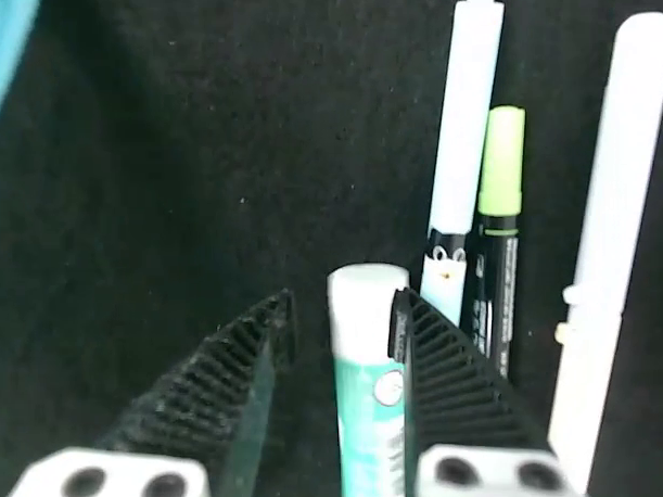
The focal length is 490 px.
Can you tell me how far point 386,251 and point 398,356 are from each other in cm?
3.2

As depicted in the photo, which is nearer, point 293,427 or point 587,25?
point 587,25

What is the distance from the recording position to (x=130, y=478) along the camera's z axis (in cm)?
7.3

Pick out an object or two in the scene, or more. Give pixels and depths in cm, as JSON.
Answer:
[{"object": "white pen", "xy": [464, 120], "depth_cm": 12.2}, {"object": "green marker", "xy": [500, 196], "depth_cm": 12.7}, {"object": "glue stick", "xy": [367, 348], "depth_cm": 12.9}]

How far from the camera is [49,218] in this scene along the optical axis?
0.145 m

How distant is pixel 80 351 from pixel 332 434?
0.085 meters

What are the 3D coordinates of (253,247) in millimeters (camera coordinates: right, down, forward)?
(-23, 0, 143)

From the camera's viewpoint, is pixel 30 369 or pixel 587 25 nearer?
pixel 587 25

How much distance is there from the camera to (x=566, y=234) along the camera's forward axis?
135mm

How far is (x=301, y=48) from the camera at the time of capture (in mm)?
125

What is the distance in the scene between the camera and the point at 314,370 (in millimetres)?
154

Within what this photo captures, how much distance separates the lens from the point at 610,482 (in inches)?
6.23

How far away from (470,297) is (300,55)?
0.261 feet

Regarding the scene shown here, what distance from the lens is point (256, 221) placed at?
14.0 cm

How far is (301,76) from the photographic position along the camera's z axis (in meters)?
0.127

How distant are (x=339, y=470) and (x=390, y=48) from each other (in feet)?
0.430

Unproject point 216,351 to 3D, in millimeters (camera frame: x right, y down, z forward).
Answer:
(-25, 23, 109)
